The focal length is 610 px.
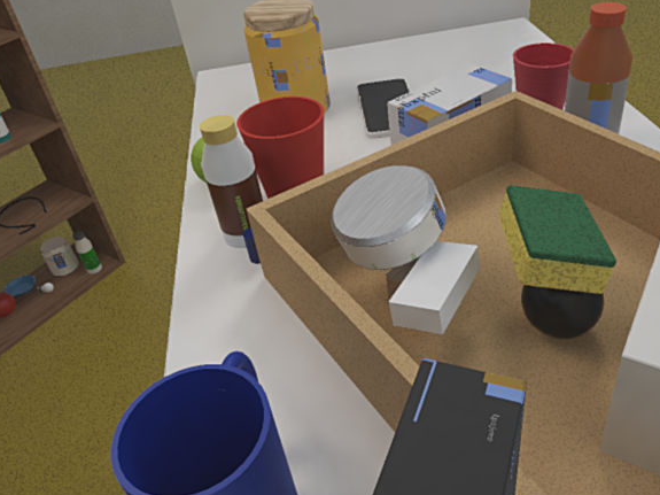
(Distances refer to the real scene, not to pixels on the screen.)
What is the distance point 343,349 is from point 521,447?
131 millimetres

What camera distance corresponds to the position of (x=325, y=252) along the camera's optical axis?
0.550m

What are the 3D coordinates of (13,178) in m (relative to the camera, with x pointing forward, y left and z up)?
(2.391, 1.225, 0.268)

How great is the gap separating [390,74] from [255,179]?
37.4 cm

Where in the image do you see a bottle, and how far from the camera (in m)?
(228, 177), 0.527 m

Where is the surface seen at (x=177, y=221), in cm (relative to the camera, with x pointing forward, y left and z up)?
(202.2, 50.3, 8.8)

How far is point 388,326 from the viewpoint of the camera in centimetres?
47.2

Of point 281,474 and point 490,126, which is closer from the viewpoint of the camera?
point 281,474

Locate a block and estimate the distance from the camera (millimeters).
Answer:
[435,287], 409 millimeters

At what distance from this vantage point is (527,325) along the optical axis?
1.489 ft

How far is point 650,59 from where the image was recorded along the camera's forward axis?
2.499 m

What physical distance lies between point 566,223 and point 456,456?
0.254 meters

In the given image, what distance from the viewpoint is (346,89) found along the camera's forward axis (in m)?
0.818

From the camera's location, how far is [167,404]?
1.076 feet

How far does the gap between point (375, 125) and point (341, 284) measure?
0.872 ft

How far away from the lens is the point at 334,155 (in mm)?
686

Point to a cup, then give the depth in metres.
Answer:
(543, 78), 0.628 metres

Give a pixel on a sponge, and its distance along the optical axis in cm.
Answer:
[554,240], 38.8 cm

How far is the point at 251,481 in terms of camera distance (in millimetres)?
282
